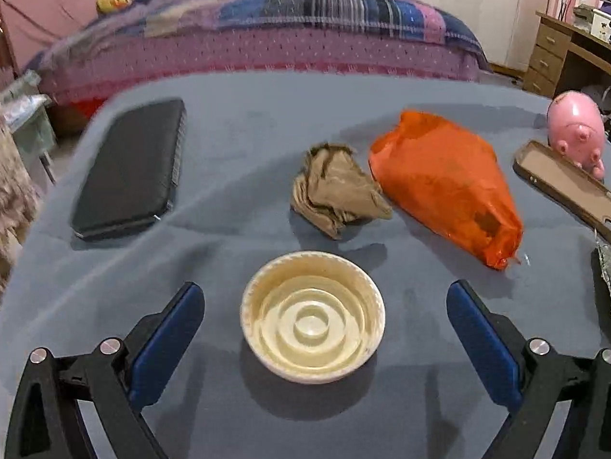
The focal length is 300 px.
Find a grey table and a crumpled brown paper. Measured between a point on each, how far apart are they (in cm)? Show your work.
Grey table: at (324, 435), depth ≈ 9.3 cm
Crumpled brown paper: at (336, 189), depth ≈ 15.3 cm
Difference across the image ≈ 10.1 cm
Depth difference = 15.3 − 9.3 = 6.0 cm
Straight-line distance = √(difference across the image² + depth difference²) = √(10.1² + 6.0²) = 11.7 cm
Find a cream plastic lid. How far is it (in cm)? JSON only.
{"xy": [313, 315], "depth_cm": 12.6}
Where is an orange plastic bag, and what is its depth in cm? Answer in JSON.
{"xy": [449, 189], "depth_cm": 15.9}
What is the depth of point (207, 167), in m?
0.200
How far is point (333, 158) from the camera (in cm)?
16.0
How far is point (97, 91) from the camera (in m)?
0.981
